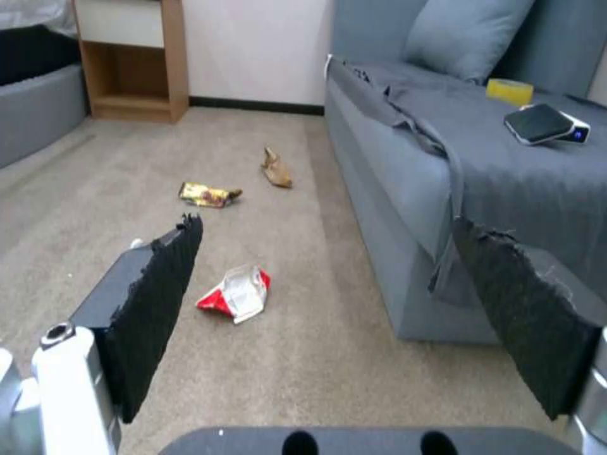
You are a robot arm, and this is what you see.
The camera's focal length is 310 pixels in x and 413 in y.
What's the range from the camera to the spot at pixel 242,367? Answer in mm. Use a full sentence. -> The distance from the camera to the spot at pixel 242,367 is 562 mm.
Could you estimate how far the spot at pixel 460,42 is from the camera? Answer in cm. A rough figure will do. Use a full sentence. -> Looking through the camera, the spot at pixel 460,42 is about 115 cm away.
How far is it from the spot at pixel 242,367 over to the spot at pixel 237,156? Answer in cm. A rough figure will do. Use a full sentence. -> The distance from the spot at pixel 242,367 to the spot at pixel 237,156 is 89 cm.
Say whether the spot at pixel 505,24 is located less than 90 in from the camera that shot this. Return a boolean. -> True
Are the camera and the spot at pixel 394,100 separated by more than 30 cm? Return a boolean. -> True
